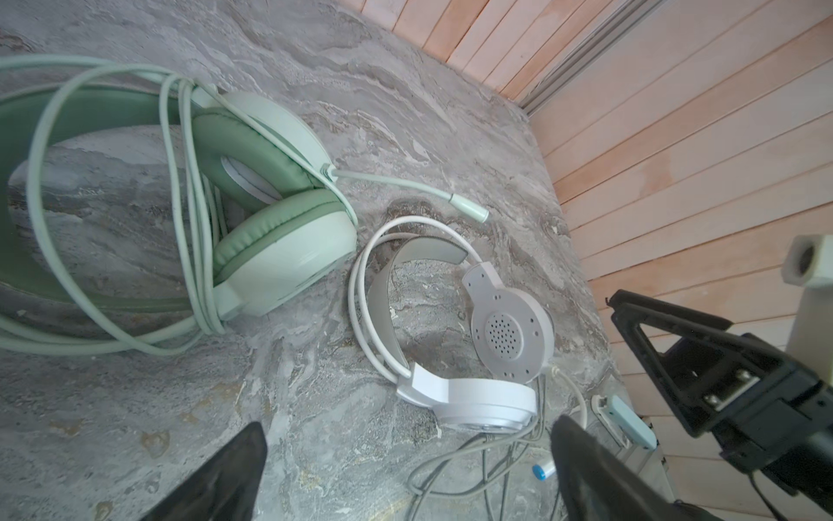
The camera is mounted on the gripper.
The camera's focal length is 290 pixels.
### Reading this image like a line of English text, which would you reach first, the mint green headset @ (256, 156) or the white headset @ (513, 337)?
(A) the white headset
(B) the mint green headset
B

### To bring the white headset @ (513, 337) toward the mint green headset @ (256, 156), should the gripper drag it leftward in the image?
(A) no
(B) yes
B

